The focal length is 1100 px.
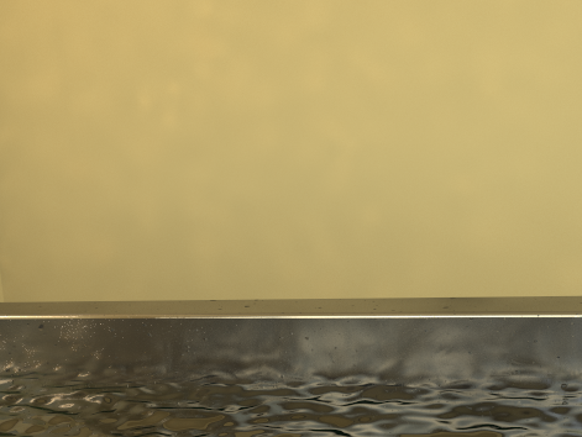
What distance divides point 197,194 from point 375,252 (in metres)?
0.74

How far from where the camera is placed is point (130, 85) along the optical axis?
4339mm

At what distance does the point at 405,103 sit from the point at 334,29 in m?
0.38

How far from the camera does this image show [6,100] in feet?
14.9

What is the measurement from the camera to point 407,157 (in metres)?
4.04

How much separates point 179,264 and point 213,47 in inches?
34.9

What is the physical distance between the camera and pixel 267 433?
1.50 m

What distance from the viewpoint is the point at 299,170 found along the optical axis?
4.18 metres

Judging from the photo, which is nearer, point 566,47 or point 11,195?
point 566,47

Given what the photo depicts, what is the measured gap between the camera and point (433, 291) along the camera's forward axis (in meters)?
4.10

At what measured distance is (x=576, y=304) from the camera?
5.24 ft

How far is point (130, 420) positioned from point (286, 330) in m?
0.28

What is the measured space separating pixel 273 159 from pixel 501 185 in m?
0.85

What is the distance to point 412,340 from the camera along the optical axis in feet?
5.37

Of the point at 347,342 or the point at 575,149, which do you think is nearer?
the point at 347,342

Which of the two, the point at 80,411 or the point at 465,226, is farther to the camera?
the point at 465,226

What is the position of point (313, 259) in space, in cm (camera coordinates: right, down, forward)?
(8, 16, 423)

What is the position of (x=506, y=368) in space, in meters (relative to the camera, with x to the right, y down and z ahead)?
(0.30, 0.21, 1.60)

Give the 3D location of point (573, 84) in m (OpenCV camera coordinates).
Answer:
(0.95, -0.46, 3.82)

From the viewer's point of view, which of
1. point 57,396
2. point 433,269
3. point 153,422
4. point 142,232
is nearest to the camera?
point 153,422

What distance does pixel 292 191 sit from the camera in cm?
420

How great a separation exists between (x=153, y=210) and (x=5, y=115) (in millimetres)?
780

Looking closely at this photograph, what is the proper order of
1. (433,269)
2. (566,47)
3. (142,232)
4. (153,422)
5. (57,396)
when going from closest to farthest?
(153,422) → (57,396) → (566,47) → (433,269) → (142,232)
